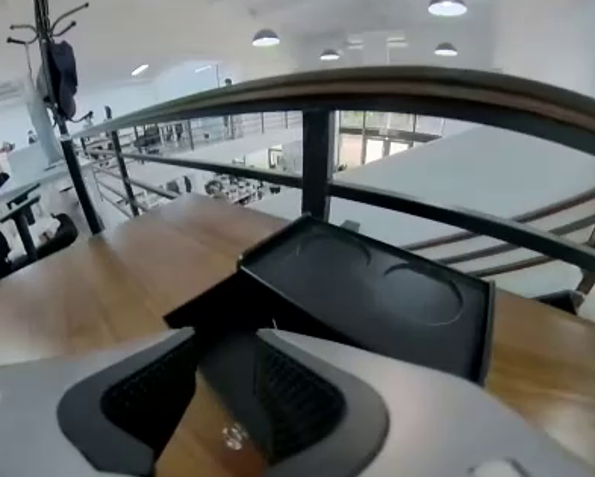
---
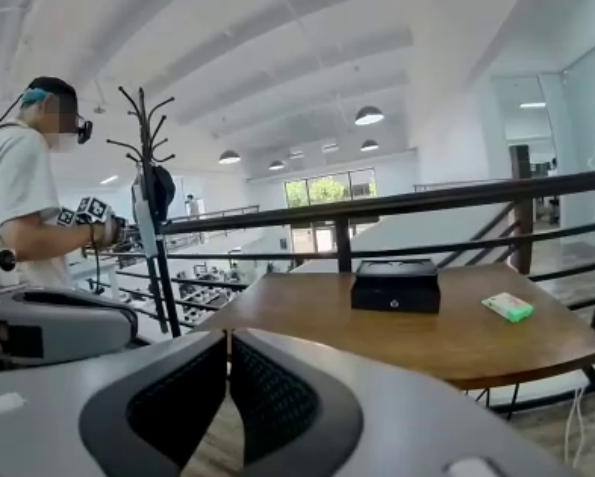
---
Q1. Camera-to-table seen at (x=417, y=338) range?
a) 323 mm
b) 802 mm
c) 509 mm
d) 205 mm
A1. c

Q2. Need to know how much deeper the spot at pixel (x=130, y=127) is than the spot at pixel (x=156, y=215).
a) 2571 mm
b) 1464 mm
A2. a

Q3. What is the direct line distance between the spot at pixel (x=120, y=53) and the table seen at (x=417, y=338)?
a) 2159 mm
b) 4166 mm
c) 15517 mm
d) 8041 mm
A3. b

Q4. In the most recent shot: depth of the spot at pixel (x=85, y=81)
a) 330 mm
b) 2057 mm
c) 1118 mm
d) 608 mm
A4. b

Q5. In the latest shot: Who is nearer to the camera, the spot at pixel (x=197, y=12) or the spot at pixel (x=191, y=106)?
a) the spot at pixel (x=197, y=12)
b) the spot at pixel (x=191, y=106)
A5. a

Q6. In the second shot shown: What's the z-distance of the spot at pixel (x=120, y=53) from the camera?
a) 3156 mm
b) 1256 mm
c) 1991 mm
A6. c

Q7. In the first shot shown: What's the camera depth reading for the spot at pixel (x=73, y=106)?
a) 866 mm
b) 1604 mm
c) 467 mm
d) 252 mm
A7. c

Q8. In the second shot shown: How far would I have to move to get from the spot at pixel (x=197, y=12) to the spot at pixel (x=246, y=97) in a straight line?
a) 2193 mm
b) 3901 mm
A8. a

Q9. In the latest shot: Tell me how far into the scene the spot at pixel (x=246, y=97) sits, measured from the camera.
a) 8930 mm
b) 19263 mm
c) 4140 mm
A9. c

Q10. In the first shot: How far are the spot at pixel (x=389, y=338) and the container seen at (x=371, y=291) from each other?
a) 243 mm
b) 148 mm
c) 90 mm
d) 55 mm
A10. d

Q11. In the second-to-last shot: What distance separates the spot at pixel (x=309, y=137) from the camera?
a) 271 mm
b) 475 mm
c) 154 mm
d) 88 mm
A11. b

